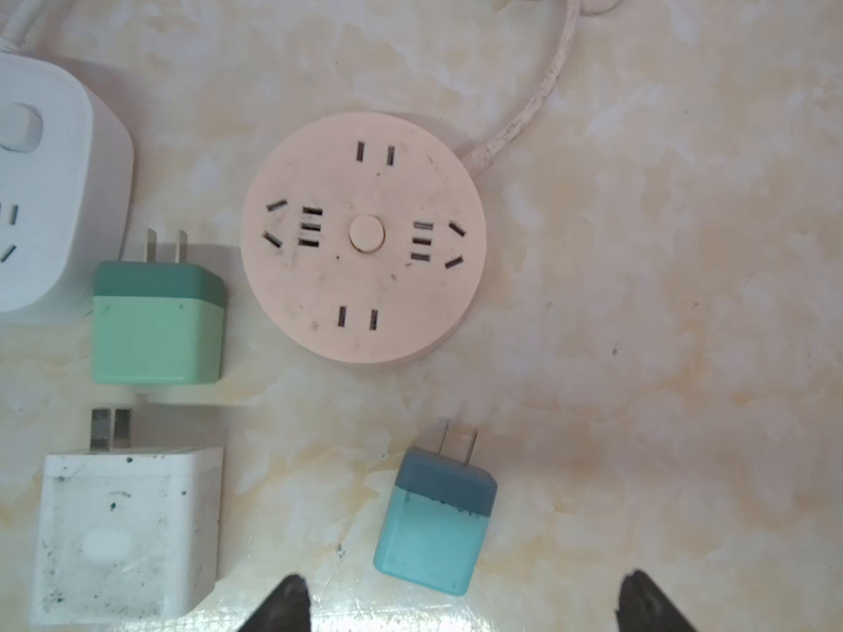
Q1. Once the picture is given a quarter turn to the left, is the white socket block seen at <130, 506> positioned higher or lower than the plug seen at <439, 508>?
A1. lower

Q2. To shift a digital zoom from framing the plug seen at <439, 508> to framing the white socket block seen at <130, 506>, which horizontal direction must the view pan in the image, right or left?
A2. left

